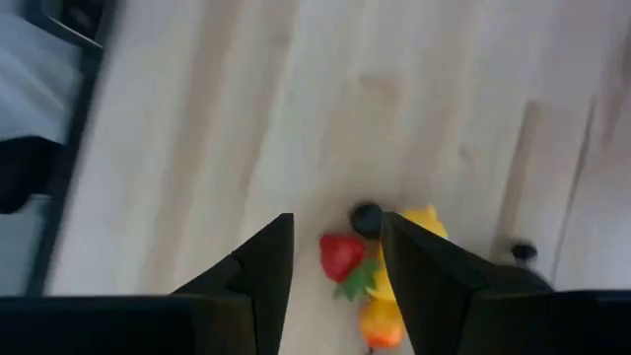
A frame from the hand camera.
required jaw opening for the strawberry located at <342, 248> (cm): 2.7
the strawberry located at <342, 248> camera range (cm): 20.9
